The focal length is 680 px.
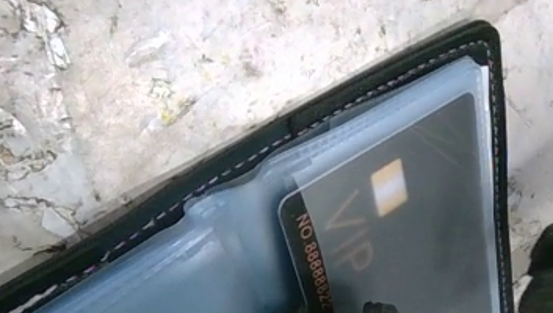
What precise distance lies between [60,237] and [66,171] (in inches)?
0.43

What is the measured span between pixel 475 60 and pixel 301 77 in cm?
4.9

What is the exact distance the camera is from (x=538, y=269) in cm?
15.3

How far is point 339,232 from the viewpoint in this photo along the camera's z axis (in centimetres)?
14.1

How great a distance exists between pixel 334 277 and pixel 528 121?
83 mm

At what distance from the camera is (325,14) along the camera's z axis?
13.6cm

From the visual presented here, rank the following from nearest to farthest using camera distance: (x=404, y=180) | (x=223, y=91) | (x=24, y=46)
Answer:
(x=24, y=46), (x=223, y=91), (x=404, y=180)

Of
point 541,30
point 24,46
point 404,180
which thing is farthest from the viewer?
point 541,30

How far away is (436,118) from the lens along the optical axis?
0.150m

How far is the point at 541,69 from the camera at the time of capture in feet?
0.605

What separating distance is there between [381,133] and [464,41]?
3.6 cm

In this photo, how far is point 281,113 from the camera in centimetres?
13.5

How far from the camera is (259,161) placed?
0.435 feet

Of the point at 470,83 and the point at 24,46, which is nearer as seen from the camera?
the point at 24,46

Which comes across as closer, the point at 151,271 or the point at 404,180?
the point at 151,271

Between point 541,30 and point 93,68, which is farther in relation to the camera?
point 541,30

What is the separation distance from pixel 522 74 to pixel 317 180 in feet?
0.258

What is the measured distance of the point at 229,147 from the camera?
12.9 cm

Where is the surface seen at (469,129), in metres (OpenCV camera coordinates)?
(0.046, -0.007, 0.157)

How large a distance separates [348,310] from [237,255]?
0.032m

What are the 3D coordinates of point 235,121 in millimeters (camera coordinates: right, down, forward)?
(-7, -6, 129)

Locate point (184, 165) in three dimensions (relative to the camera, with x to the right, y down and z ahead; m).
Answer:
(-0.016, 0.002, 0.125)

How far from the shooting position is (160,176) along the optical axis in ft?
0.403
